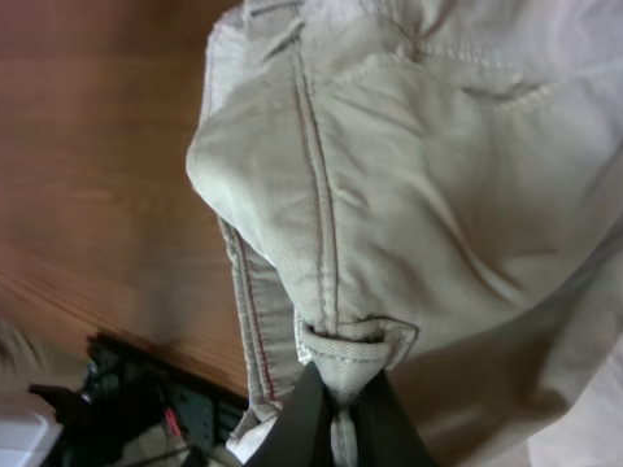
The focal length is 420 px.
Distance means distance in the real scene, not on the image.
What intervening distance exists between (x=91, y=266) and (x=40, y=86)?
25.4 cm

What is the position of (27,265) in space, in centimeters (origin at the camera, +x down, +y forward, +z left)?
(5.0, 69.8, 44.8)

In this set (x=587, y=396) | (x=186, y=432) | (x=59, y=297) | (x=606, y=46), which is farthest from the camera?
(x=59, y=297)

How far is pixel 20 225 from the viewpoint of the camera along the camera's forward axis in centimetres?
69.1

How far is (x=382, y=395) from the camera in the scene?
0.074 metres

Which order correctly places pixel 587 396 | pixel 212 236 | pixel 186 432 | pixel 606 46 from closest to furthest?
pixel 606 46
pixel 587 396
pixel 212 236
pixel 186 432

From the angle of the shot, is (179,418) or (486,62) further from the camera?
(179,418)

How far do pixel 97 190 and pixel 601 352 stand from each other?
566mm

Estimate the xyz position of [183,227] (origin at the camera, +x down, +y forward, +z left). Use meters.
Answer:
(-0.007, 0.485, 0.142)

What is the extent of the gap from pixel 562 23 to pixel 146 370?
0.533 meters

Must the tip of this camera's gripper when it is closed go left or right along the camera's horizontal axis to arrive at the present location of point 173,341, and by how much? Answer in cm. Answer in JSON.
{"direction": "left", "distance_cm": 17.5}

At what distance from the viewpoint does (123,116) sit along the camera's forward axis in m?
0.509

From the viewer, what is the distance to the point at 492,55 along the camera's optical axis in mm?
234

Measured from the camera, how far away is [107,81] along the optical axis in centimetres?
51.5

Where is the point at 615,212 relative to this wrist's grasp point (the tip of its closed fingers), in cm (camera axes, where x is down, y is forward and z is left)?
(-4.7, 13.0, -16.6)

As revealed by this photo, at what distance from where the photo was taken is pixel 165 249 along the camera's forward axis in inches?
20.00

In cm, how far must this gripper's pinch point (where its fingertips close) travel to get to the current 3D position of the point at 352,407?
1.5

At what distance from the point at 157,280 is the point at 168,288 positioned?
19mm

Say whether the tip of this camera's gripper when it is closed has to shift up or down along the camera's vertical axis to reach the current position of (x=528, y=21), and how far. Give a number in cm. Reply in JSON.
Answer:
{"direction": "up", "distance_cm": 15.7}

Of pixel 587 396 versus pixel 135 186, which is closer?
pixel 587 396

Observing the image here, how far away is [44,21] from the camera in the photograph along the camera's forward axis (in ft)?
1.845

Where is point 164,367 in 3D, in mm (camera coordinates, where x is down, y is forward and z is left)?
(164, 528, 178)

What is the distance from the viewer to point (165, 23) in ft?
1.471

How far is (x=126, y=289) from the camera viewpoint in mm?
565

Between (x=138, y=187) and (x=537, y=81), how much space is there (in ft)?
1.449

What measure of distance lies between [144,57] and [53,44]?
0.178 m

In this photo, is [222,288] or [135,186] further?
[135,186]
